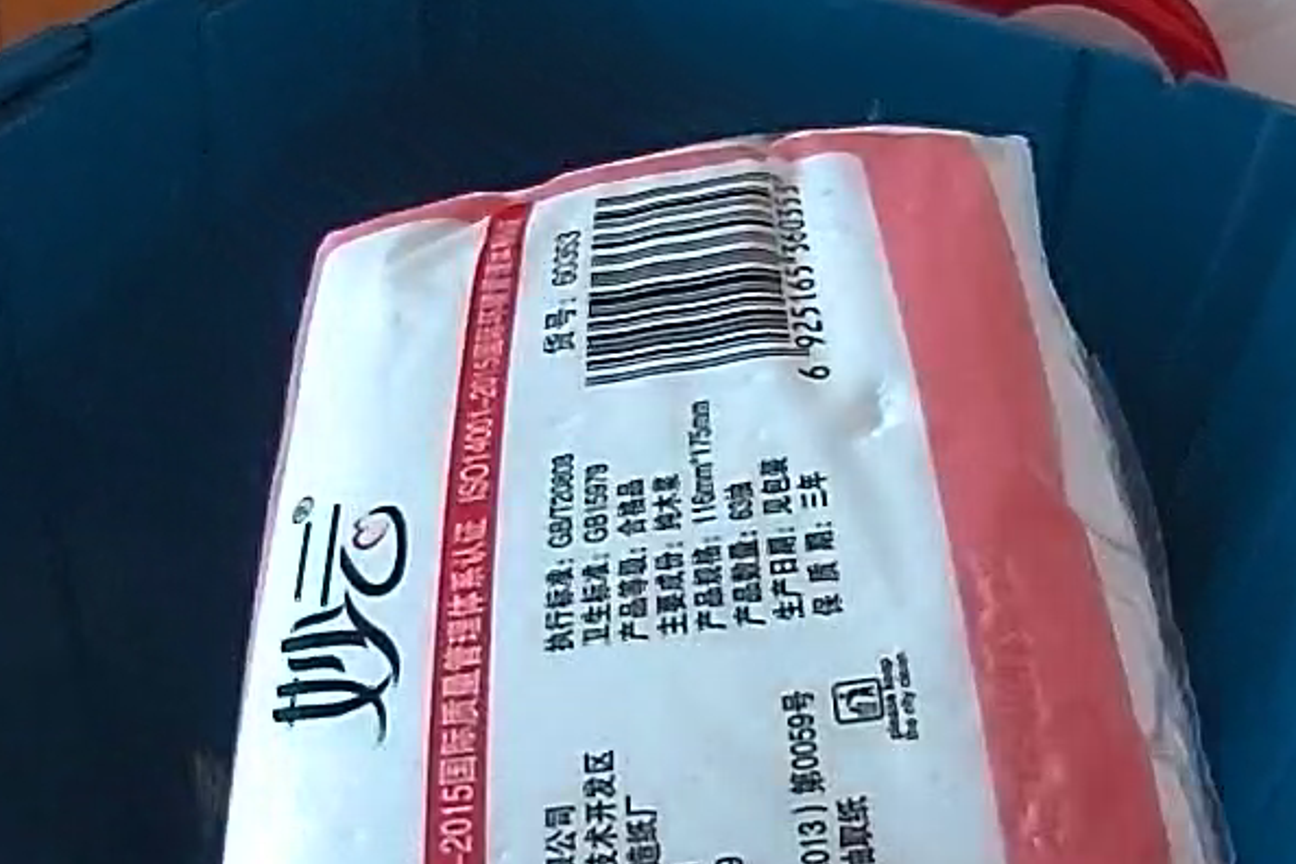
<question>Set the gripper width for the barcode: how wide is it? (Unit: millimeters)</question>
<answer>19mm.</answer>
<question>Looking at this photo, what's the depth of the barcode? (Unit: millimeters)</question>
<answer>123mm.</answer>
